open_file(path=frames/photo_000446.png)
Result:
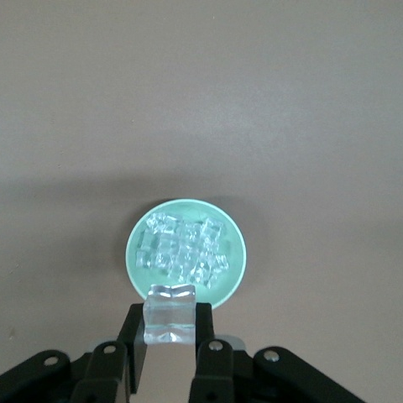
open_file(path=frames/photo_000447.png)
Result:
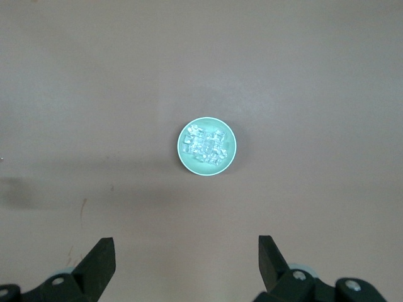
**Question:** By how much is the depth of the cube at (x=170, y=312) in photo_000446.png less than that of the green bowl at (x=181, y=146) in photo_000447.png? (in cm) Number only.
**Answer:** 43.1

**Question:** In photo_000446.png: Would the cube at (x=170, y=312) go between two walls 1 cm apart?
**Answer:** Nope

